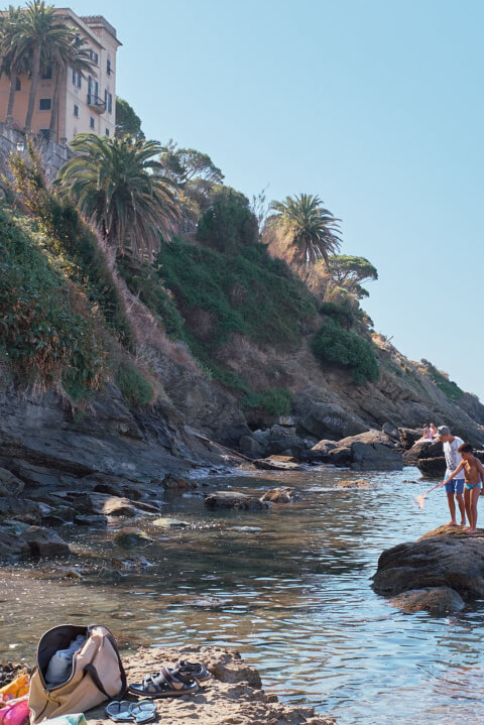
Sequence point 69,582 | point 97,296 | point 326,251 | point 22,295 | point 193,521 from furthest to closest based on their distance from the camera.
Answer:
point 326,251, point 97,296, point 22,295, point 193,521, point 69,582

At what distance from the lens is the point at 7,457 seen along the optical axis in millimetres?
18986

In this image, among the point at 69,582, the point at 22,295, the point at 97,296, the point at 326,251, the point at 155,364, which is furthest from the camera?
the point at 326,251

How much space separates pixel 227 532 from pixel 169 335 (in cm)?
2774

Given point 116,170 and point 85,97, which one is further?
point 85,97

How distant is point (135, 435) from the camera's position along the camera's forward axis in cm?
2462

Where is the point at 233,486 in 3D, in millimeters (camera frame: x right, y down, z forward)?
(-249, 3646, 25457)

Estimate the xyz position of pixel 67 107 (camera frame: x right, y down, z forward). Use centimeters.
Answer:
(-1242, -1812, 6424)

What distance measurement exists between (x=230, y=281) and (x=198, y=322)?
13.2ft

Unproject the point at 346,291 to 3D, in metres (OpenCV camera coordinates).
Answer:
(7.20, -4.83, 60.10)

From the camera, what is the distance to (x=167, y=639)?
334 inches

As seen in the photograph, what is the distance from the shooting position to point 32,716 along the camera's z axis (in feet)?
15.8

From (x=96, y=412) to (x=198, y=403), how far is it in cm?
1665

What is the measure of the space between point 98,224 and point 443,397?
105ft

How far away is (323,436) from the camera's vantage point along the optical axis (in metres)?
45.6

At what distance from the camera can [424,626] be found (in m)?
9.54

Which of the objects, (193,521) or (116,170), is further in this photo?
(116,170)

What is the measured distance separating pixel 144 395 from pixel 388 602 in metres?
17.1

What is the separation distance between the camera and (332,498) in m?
23.7

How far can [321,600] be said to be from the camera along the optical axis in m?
10.8

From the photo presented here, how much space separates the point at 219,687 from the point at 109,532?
10930 mm

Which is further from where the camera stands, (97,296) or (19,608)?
(97,296)

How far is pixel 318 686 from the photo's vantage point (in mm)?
7182
